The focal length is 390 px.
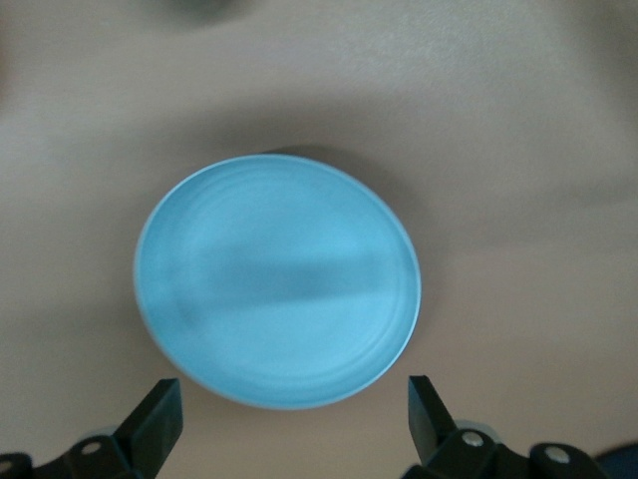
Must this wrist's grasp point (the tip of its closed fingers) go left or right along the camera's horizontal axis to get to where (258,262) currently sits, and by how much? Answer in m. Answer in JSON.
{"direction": "left", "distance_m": 0.036}

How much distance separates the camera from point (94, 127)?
261 millimetres

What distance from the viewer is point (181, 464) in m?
0.372

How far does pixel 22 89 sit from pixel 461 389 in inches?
15.51

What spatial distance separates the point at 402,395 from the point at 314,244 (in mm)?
156

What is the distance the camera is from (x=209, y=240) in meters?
0.282

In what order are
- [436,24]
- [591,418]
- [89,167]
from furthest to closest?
[591,418] > [89,167] > [436,24]

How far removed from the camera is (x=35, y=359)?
0.336 m

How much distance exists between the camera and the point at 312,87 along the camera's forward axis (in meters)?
0.244

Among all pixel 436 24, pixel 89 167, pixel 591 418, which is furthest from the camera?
pixel 591 418

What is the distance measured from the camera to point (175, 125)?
257 millimetres

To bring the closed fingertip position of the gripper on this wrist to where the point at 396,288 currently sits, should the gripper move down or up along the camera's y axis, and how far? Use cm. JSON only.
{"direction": "up", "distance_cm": 2.5}

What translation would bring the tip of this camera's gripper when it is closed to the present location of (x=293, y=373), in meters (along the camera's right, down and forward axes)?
(-0.012, 0.049, 0.152)

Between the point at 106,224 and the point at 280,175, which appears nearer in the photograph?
the point at 280,175

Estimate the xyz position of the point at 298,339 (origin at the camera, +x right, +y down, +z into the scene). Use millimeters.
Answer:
(-18, 79, 307)

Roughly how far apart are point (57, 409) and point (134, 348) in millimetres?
112

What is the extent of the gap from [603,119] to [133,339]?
0.381 meters

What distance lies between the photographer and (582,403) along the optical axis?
320 millimetres

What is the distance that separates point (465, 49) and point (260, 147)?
141 millimetres

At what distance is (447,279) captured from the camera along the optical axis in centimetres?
28.7

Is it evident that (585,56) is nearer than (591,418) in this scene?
Yes

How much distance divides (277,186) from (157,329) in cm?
14.7

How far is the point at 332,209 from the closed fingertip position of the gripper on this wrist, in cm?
13.4

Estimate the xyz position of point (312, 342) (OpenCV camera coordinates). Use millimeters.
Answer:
(-7, 81, 307)

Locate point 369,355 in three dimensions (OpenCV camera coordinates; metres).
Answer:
(0.037, 0.089, 0.301)

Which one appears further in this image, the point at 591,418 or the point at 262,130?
the point at 591,418

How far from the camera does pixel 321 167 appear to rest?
0.247 meters
